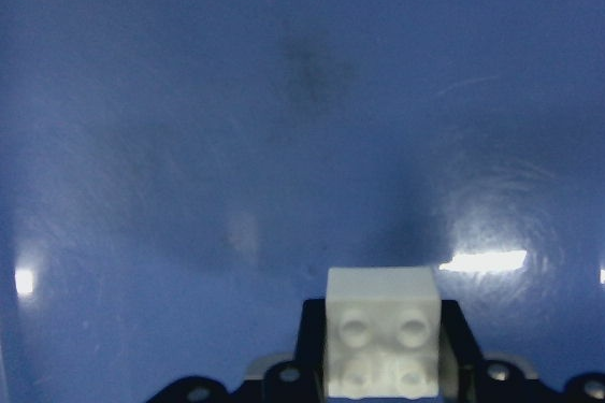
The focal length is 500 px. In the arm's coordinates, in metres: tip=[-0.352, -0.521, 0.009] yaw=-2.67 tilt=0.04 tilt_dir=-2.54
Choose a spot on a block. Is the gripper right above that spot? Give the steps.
Block: at (383, 311)
Spot straight below the gripper: (385, 325)
Offset right in the image ≈ -0.002 m
Offset up in the image ≈ 0.011 m
Image right, in the arm's axes = (cos(yaw), sin(yaw)) = (cos(-2.67), sin(-2.67)) = (-0.891, -0.454)
Image up, in the arm's axes = (-sin(yaw), cos(yaw)) = (0.454, -0.891)
Move = offset right * image right + offset up * image up = -0.002 * (-0.891, -0.454) + 0.011 * (0.454, -0.891) = (0.007, -0.009) m
New position = tip + move = (-0.352, -0.521) + (0.007, -0.009) = (-0.345, -0.530) m
Length of the move = sqrt(0.007^2 + (-0.009)^2) = 0.011 m
Lined up (within 0.02 m)? 0.011 < 0.02, so yes
